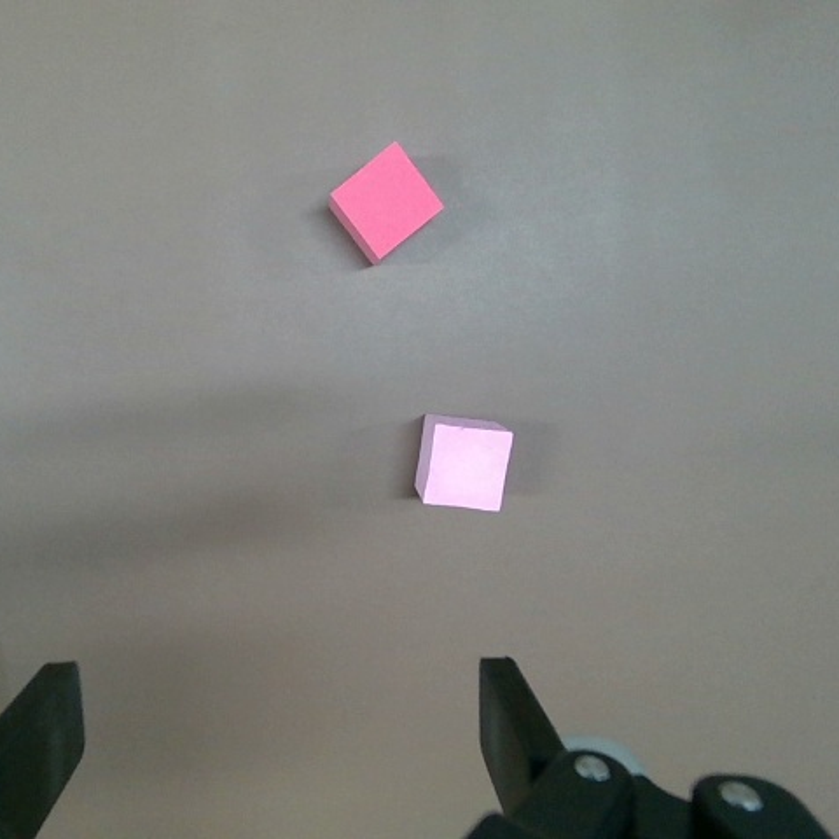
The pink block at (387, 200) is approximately 6 centimetres in width.
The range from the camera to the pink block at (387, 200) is 48 centimetres.
